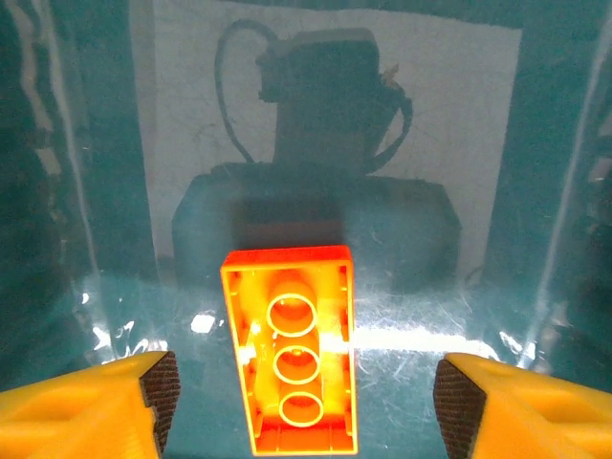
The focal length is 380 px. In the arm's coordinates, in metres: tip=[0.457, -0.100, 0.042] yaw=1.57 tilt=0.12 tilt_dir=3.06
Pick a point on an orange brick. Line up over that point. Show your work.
Orange brick: at (294, 354)
Going straight down, the gripper lands at: (306, 350)
Error right in the image ≈ -0.004 m
Error up in the image ≈ -0.005 m
Image right, in the arm's axes = (cos(yaw), sin(yaw)) = (cos(1.57), sin(1.57)) = (0.001, 1.000)
Image up, in the arm's axes = (-sin(yaw), cos(yaw)) = (-1.000, 0.001)
Move = error right * image right + error up * image up = -0.004 * (0.001, 1.000) + (-0.005) * (-1.000, 0.001) = (0.005, -0.004) m
Target = tip + move = (0.457, -0.100) + (0.005, -0.004) = (0.462, -0.104) m
Length of the move = sqrt(0.005^2 + (-0.004)^2) = 0.006 m
Lined up already (within 0.02 m)? 0.006 < 0.02, so yes
